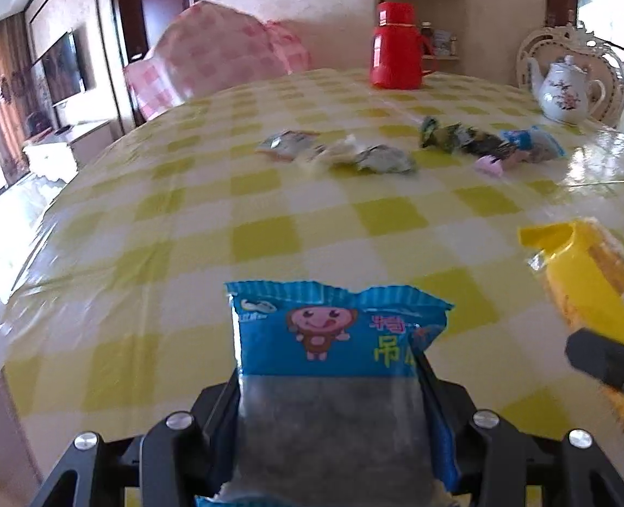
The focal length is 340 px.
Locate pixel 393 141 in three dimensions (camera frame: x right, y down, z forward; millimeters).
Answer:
(114, -162, 450)

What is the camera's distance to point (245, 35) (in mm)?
1175

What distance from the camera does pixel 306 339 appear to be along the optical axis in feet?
0.303

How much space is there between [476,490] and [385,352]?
4.6 cm

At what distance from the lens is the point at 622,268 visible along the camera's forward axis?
0.094 meters

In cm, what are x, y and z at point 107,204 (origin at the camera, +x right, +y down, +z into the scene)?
(-27.3, -6.8, 38.3)

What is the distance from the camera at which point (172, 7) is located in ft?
5.288

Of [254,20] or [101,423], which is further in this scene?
[254,20]

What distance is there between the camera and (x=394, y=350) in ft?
0.293

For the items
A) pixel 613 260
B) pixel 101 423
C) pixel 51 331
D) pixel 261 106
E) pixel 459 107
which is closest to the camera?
pixel 613 260

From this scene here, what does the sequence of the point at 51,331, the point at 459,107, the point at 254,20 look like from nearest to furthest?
the point at 51,331
the point at 459,107
the point at 254,20

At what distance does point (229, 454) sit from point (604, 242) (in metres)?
0.159

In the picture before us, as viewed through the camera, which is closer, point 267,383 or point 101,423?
point 267,383

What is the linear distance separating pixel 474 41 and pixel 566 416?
1662mm

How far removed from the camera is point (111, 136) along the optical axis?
2.579 metres

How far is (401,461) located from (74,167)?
3.307 metres

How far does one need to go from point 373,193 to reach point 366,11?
4.107 feet

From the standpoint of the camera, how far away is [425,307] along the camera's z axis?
0.336 feet

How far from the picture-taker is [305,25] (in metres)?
1.282

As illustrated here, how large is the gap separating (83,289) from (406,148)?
41.4cm

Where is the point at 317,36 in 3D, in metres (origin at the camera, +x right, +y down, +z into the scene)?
(0.009, -0.993, 1.296)

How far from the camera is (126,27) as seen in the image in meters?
1.803

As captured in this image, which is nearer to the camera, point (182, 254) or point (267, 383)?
point (267, 383)
